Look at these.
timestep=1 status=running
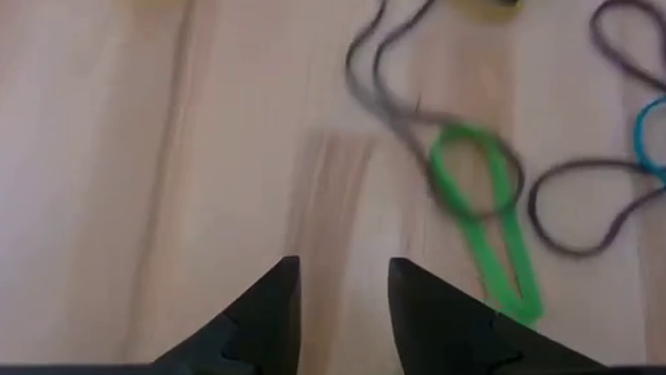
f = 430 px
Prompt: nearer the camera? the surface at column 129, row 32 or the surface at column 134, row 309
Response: The surface at column 134, row 309

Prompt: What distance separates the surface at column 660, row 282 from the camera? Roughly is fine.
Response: ~160 millimetres

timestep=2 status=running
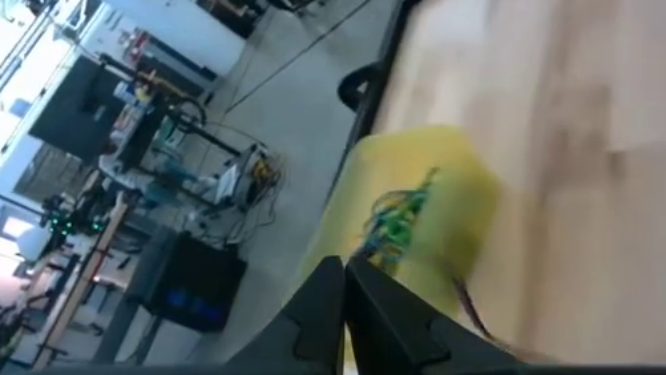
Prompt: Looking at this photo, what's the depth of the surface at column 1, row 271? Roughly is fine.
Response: ~3350 millimetres

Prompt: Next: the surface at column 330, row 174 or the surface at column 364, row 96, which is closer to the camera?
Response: The surface at column 364, row 96

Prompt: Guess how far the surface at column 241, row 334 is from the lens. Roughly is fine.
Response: ~2435 millimetres

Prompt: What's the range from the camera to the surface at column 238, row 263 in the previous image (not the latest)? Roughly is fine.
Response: ~162 millimetres

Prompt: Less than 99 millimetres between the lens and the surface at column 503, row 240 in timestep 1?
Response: No

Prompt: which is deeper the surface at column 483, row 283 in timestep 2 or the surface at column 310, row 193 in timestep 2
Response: The surface at column 310, row 193 in timestep 2

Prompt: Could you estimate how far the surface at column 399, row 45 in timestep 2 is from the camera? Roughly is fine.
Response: ~601 millimetres

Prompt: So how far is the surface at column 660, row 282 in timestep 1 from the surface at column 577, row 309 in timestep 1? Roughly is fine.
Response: ~32 millimetres

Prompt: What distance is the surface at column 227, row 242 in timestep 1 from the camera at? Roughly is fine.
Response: ~164 millimetres

